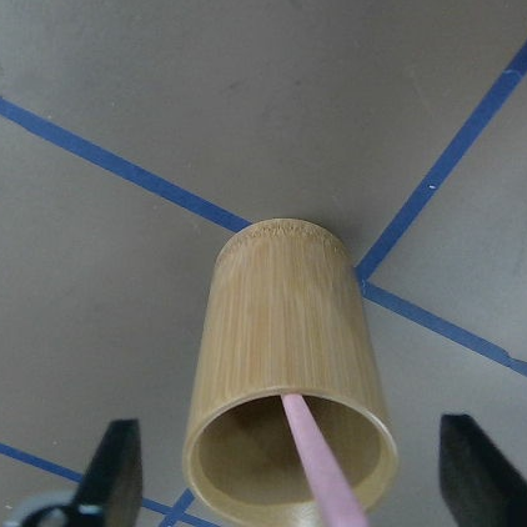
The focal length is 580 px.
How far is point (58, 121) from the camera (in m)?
0.293
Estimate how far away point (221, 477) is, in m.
0.244
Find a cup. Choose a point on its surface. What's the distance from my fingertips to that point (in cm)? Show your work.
Where the fingertips would meet: at (287, 436), depth ≈ 16.0 cm
Cup: at (285, 330), depth ≈ 22.9 cm
Forward = object depth - fingertip depth = 22.9 - 16.0 = 6.9 cm
Right of the fingertips ≈ 0.4 cm
Down from the fingertips ≈ -1.7 cm
Distance = sqrt(forward^2 + right^2 + down^2) = sqrt(6.9^2 + 0.4^2 + (-1.7)^2) = 7.1 cm
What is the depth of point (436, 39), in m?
0.267
